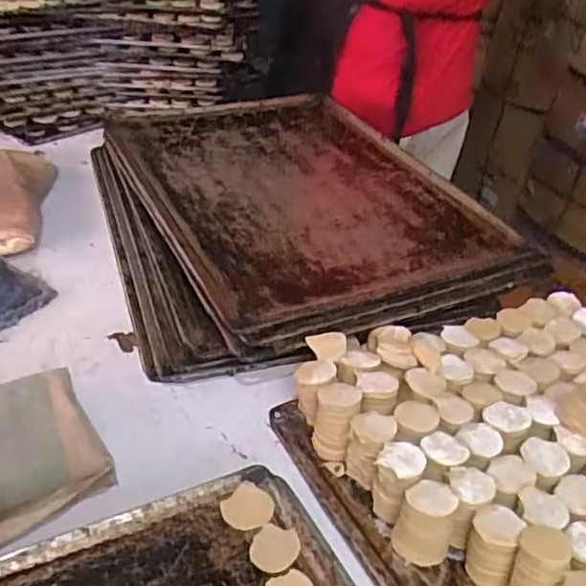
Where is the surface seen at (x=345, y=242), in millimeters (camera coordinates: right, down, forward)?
(55, -53, 672)

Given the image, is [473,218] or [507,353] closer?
[507,353]

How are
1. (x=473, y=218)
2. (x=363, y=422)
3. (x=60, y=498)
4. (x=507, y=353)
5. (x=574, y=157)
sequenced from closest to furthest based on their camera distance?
1. (x=60, y=498)
2. (x=363, y=422)
3. (x=507, y=353)
4. (x=473, y=218)
5. (x=574, y=157)

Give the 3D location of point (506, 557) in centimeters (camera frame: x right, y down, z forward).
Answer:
(13.1, 16.2, 38.5)

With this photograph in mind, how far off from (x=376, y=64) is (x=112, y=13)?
1.652 feet

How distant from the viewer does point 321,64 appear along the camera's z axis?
3.981ft

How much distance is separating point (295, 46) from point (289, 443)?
0.857 meters

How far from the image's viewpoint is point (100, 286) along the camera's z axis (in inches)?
24.61

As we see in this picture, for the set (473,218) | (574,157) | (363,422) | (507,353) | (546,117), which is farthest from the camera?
(546,117)

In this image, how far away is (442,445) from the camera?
0.443m

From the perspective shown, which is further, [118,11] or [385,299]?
[118,11]

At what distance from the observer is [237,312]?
0.544m

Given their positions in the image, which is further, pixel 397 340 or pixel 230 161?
pixel 230 161

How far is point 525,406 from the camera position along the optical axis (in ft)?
1.563

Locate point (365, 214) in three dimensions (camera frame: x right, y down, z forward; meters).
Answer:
(0.081, -0.087, 0.720)

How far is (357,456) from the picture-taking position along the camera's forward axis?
451 mm

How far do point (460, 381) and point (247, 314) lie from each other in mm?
182

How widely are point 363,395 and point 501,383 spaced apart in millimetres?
117

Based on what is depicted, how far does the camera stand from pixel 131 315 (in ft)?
1.934

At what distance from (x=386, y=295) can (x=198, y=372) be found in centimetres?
18.2

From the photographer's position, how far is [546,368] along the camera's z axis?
51.8cm

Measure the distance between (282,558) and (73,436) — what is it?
6.40 inches

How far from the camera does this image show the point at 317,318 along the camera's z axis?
21.18 inches
